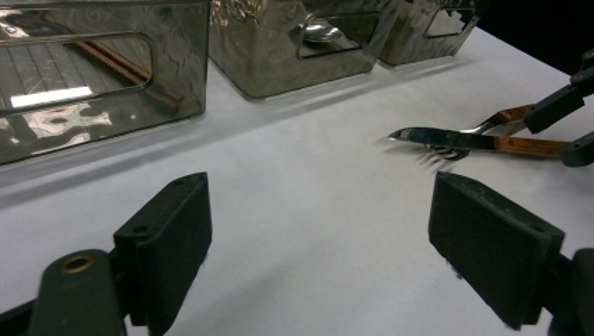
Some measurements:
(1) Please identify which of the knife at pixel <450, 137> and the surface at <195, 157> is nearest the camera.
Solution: The surface at <195, 157>
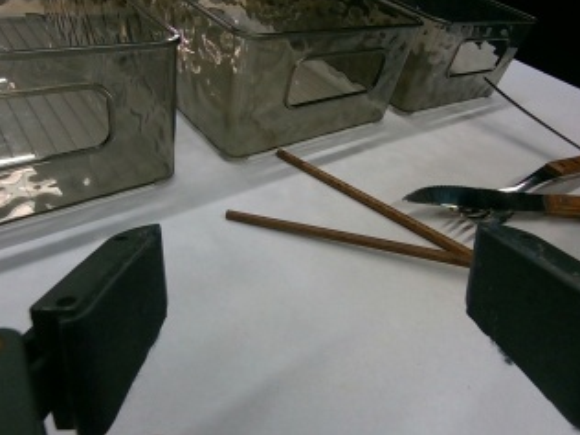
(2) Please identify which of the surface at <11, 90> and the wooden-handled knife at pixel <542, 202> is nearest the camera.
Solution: The surface at <11, 90>
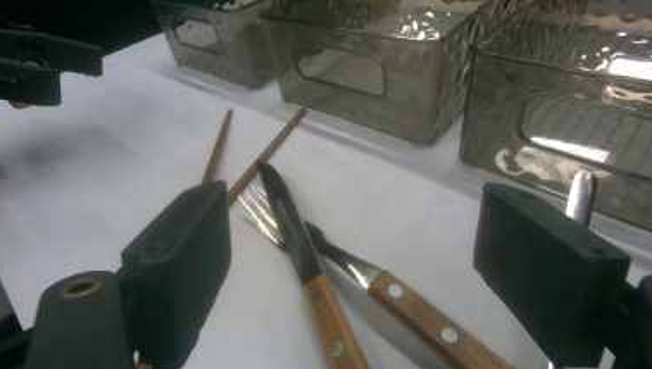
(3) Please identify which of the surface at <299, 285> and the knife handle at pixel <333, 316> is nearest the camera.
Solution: The knife handle at pixel <333, 316>
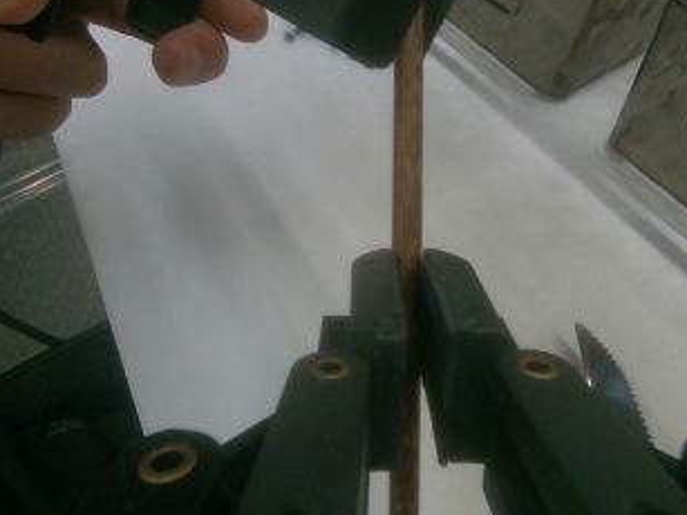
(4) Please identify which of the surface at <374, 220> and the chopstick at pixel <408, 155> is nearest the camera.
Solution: The chopstick at pixel <408, 155>
